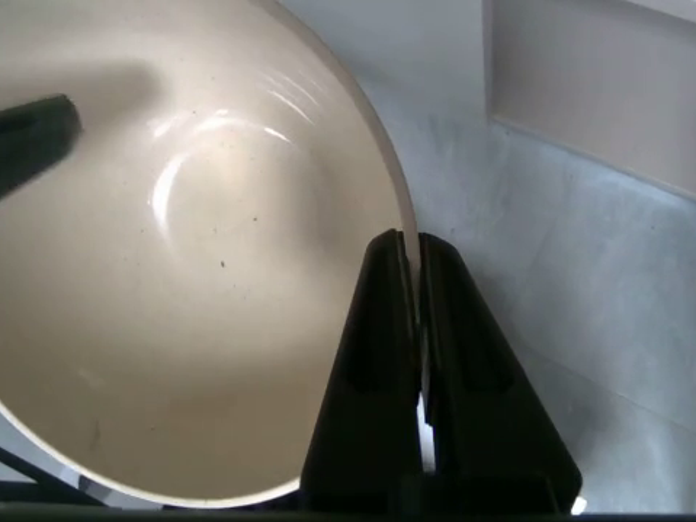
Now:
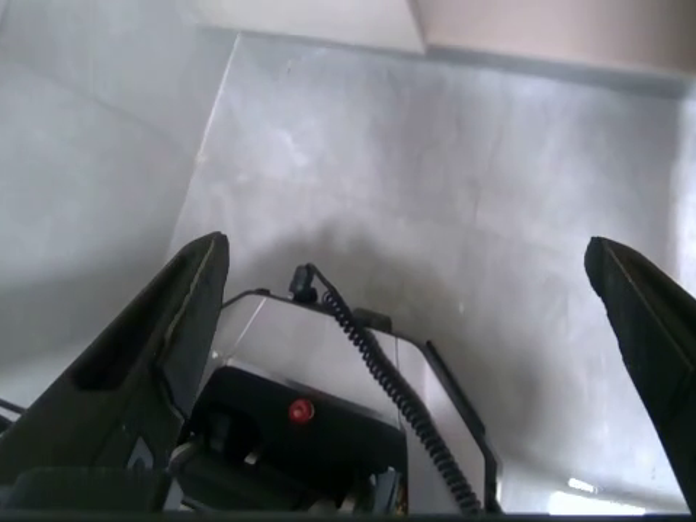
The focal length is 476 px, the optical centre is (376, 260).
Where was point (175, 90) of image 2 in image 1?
hidden
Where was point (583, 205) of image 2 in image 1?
[633, 335]
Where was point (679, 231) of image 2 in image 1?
out of view
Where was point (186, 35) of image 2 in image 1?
hidden
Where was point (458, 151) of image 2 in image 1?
[498, 238]
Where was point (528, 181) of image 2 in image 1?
[574, 291]
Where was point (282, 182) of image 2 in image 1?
hidden
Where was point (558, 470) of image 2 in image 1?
out of view
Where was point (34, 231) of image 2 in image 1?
out of view
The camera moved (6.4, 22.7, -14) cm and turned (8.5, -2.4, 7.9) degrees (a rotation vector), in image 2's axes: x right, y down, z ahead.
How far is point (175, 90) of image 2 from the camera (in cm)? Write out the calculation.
Same point in image 1: hidden, so can't triangulate
Depth by eye ≈ 84.4 cm
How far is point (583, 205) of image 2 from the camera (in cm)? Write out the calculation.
Same point in image 1: (633, 335)
Lens distortion: small
Corrected for the turn = (633, 335) rotated by (-8.5, 2.4, -7.9) degrees = (681, 372)
Parallax in y = 372 − 205 = 167 px
Pixels from centre = 372 − 260 = 112 px
Depth = (focal length × move down − pixels from centre × move ahead) ÷ parallax = (476 × 22.7 − 112 × (-14)) ÷ 167 = (10805.2 − (-1568)) ÷ 167 = 12373.2 ÷ 167 = 74.1 cm
